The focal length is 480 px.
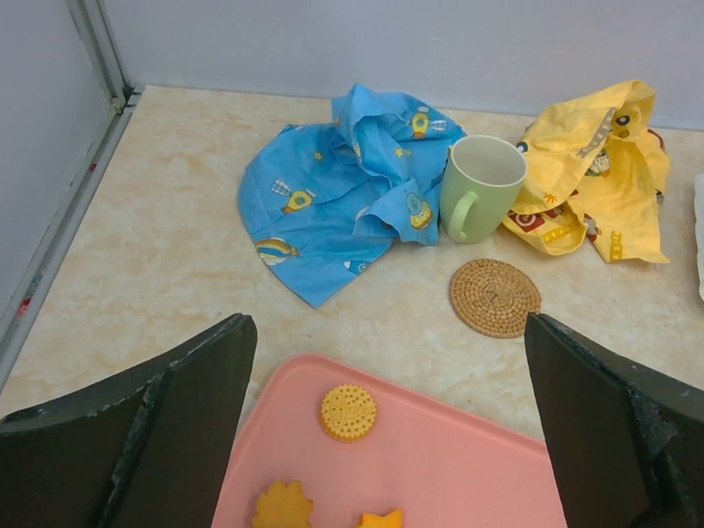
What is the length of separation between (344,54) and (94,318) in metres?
0.469

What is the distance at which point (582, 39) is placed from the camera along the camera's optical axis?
25.40 inches

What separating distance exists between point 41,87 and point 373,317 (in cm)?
45.7

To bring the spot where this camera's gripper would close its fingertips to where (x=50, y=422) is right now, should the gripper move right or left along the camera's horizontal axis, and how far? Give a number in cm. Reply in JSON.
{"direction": "left", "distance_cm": 5.4}

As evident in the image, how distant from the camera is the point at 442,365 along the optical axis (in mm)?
445

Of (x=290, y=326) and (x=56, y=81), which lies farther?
(x=56, y=81)

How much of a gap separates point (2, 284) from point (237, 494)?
13.31 inches

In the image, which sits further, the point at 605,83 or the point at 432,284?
the point at 605,83

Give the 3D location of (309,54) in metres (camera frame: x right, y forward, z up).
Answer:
(-0.058, 0.674, 0.296)

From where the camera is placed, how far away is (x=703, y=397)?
0.260 feet

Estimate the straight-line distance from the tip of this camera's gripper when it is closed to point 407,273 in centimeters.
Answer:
36.5

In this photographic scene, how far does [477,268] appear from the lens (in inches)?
20.27

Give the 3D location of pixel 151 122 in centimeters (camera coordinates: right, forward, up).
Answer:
(-26.0, 63.9, 18.5)

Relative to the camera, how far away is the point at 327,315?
47.2 centimetres

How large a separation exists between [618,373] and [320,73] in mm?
683

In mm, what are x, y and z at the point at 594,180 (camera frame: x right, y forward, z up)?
(331, 621, 113)

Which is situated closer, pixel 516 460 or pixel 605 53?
pixel 516 460

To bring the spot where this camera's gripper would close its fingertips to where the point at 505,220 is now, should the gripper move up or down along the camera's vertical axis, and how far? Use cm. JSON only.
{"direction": "up", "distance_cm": 7.0}

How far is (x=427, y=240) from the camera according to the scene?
0.513m

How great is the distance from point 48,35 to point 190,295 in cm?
36.3

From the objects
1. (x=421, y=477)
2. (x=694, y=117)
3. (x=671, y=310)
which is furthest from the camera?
(x=694, y=117)

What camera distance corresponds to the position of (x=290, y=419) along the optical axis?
401 millimetres

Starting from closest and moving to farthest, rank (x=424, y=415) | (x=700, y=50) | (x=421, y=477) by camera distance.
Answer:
(x=421, y=477)
(x=424, y=415)
(x=700, y=50)

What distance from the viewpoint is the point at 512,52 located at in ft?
2.177

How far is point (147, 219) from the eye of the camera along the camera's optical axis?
534 millimetres

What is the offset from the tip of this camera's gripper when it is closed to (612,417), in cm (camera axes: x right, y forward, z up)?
(3.8, -6.1, -1.0)

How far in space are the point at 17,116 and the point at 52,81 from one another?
8.3 centimetres
